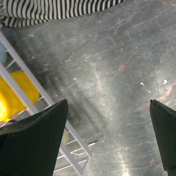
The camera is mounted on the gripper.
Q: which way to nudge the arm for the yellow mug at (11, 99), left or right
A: left
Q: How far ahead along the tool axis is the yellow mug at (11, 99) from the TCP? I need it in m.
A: 0.071 m
